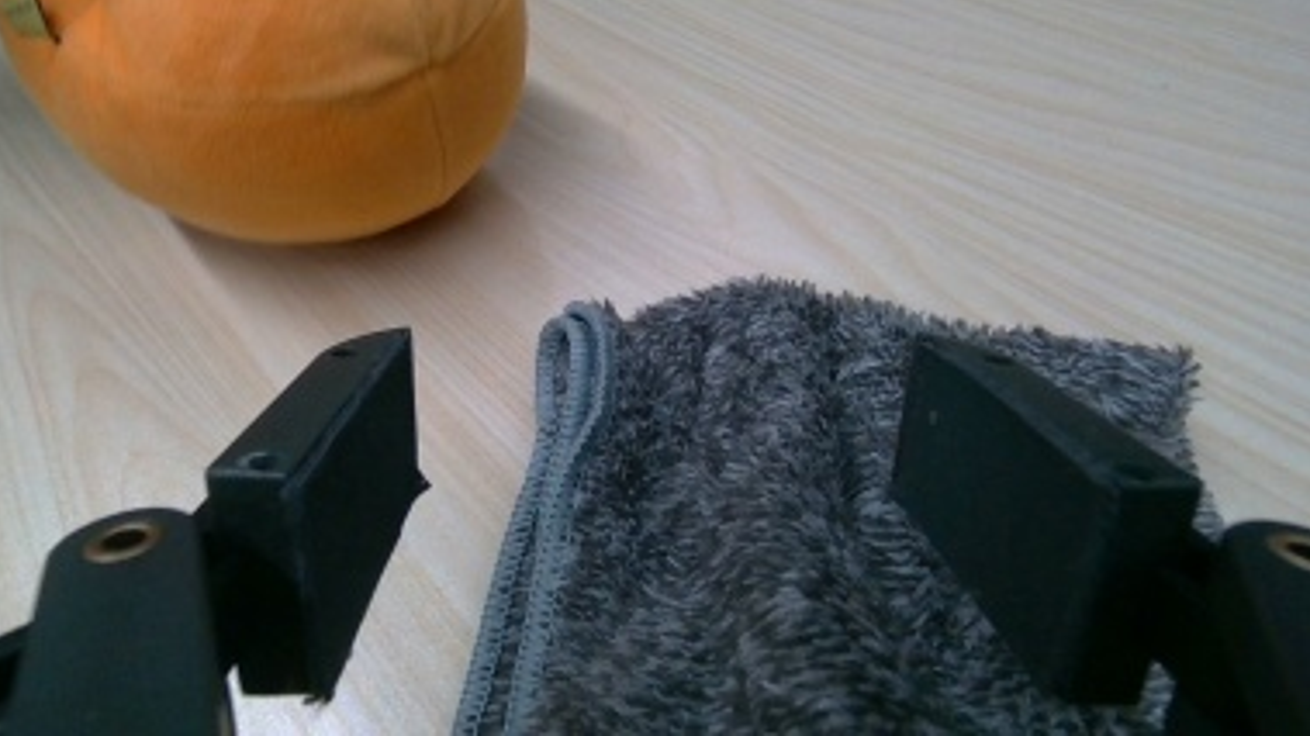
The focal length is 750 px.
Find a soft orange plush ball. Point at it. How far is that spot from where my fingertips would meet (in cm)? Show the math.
Where the fingertips would meet: pixel (642, 365), depth ≈ 11.2 cm
Soft orange plush ball: pixel (274, 70), depth ≈ 16.5 cm
Forward = object depth - fingertip depth = 16.5 - 11.2 = 5.3 cm
Right of the fingertips ≈ -7.7 cm
Down from the fingertips ≈ -6.2 cm
Straight-line distance = √(forward² + right² + down²) = √(5.3² + (-7.7)² + (-6.2)²) = 11.2 cm
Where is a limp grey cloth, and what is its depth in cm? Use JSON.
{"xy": [724, 599], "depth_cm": 12.4}
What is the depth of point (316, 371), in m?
0.085
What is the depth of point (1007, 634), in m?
0.076
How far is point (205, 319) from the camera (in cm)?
21.3
